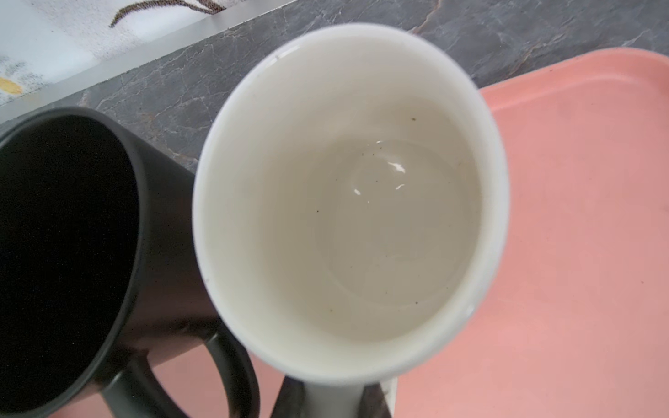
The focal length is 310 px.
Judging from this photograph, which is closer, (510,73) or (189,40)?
(510,73)

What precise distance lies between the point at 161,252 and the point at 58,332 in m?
0.08

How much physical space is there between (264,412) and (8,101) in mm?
395

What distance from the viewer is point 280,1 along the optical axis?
0.759 feet

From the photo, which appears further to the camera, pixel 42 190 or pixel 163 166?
pixel 42 190

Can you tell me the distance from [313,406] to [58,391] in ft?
0.28

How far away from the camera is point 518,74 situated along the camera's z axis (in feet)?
0.56

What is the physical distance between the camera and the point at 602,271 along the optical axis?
0.460 feet

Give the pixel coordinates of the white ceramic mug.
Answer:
(348, 200)

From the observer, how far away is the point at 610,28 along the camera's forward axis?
16.3 centimetres

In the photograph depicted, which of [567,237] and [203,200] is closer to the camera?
[203,200]

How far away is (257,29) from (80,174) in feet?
0.52

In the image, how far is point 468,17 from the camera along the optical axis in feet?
0.61

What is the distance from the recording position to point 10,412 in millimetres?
86

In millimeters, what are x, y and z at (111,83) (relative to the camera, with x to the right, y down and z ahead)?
(-186, -98, 253)

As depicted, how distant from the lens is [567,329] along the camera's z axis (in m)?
0.14

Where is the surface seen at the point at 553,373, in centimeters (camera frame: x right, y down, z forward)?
(9.8, 6.8, 13.8)

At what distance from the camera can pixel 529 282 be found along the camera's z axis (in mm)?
146
